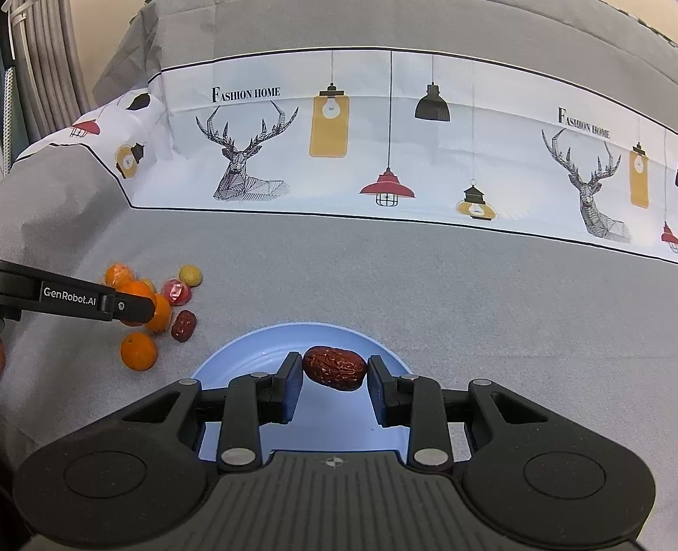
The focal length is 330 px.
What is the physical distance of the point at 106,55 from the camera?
2.002ft

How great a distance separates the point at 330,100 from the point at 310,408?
0.465 meters

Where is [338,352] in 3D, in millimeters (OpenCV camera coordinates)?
(0, 34, 143)

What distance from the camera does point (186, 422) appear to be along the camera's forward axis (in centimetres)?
6.8

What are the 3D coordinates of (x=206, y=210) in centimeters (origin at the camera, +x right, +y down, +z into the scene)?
(-20.7, -10.3, 47.6)

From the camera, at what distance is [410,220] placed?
17.45 inches

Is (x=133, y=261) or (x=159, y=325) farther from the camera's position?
(x=133, y=261)

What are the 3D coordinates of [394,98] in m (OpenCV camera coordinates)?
(0.091, -0.288, 0.471)

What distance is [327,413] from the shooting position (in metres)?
0.247

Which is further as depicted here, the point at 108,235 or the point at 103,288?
the point at 108,235

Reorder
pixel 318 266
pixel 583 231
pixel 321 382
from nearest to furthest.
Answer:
pixel 321 382 → pixel 318 266 → pixel 583 231

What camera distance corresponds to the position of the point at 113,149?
41.9cm

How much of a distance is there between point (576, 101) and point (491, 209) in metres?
0.294

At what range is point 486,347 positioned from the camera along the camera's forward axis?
289 millimetres

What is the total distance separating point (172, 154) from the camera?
0.551 m

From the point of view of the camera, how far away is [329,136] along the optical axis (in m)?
0.504

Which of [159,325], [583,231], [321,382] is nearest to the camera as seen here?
[321,382]

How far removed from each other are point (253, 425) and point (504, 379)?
26.5 cm

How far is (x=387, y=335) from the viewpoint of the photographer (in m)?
0.305

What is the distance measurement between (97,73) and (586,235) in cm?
128.5

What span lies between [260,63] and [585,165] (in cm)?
60.5

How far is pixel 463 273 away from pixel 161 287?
349 mm

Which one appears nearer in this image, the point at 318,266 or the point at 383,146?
the point at 318,266
